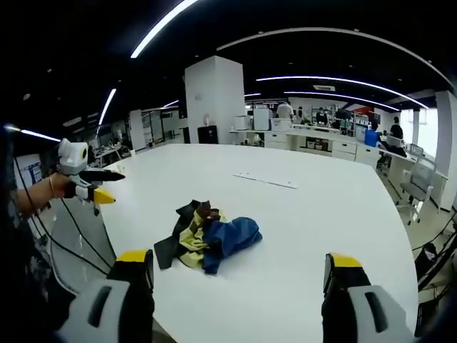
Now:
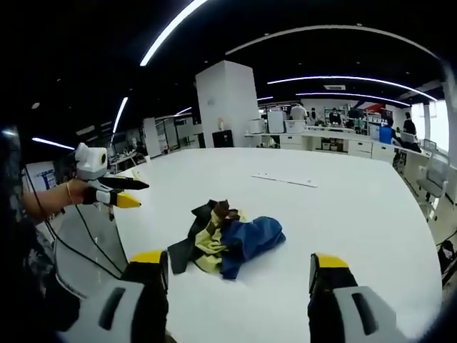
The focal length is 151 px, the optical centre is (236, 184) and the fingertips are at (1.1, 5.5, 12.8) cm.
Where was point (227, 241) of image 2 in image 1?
[208, 239]
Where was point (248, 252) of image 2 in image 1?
[227, 250]
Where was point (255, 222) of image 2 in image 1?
[234, 222]
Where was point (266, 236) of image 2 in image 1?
[243, 236]
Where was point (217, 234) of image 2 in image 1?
[199, 233]
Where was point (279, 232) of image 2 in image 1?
[256, 232]
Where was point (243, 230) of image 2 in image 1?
[222, 230]
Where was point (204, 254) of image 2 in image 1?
[188, 251]
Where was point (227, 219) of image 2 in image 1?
[208, 219]
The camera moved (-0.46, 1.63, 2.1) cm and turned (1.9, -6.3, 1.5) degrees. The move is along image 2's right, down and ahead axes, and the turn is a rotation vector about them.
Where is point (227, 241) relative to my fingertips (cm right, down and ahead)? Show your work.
Match in image 1: (208, 239)
Lens distortion: small
Corrected for the turn = (208, 239) rotated by (-1.9, 6.3, -1.5) degrees = (226, 244)
Parallax in y = 244 - 241 = 3 px, too small to triangulate
Depth by eye ≈ 25.4 cm
Right of the camera ≈ -1.7 cm
Down from the camera ≈ 10.1 cm
From the fingertips = (right, down, depth) - fingertips = (-1.7, 10.1, 25.4) - (1.1, 5.5, 12.8) = (-2.8, 4.6, 12.6) cm
Would closing now pinch that exact spot? no
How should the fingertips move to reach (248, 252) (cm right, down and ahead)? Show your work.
Match in image 1: (227, 250)
Lens distortion: small
Corrected for the turn = (227, 250) rotated by (-1.9, 6.3, -1.5) degrees = (245, 256)
Parallax in y = 256 - 252 = 4 px, too small to triangulate
Depth by eye ≈ 24.0 cm
Right of the camera ≈ 2.1 cm
Down from the camera ≈ 11.7 cm
From the fingertips = (right, down, depth) - fingertips = (2.1, 11.7, 24.0) - (1.1, 5.5, 12.8) = (1.0, 6.2, 11.2) cm
Would closing now pinch that exact spot? no
